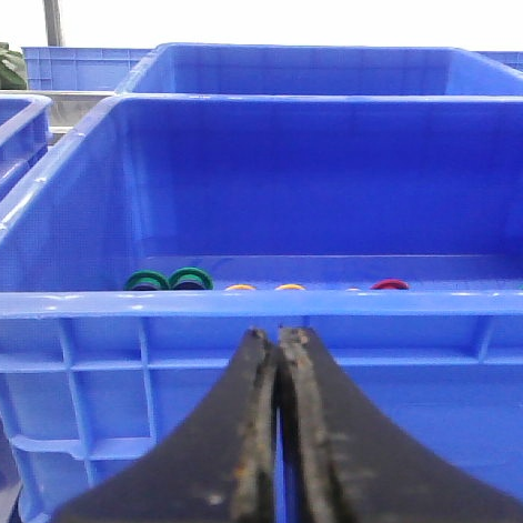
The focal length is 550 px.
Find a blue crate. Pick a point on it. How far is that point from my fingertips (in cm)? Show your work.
Where the fingertips would meet: pixel (273, 399), depth ≈ 11.6 cm
Blue crate: pixel (205, 69), depth ≈ 75.1 cm
Forward = object depth - fingertip depth = 75.1 - 11.6 = 63.5 cm
Right of the fingertips ≈ -9.4 cm
Down from the fingertips ≈ -27.2 cm
Total distance = sqrt(forward^2 + right^2 + down^2) = sqrt(63.5^2 + (-9.4)^2 + (-27.2)^2) = 69.7 cm
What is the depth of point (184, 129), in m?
0.471
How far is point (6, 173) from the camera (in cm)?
35.7
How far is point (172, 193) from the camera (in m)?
0.499
